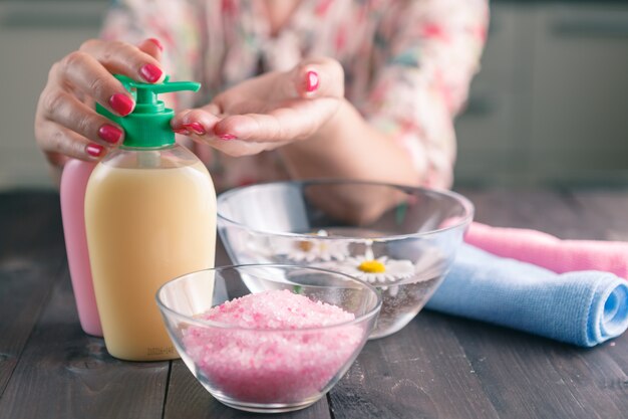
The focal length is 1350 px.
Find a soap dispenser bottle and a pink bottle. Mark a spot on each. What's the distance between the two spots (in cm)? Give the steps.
Soap dispenser bottle: pixel (145, 224), depth ≈ 85.7 cm
Pink bottle: pixel (79, 242), depth ≈ 92.3 cm
Offset in the image plane ≈ 5.5 cm
Depth offset = 92.3 − 85.7 = 6.6 cm
Total distance = √(offset in the image plane² + depth offset²) = √(5.5² + 6.6²) = 8.6 cm
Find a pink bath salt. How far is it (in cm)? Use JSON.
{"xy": [272, 347], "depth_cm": 78.7}
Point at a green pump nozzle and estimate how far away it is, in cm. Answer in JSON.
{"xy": [147, 113], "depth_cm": 86.0}
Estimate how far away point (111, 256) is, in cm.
86.7
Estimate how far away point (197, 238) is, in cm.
87.4
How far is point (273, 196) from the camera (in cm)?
108.3
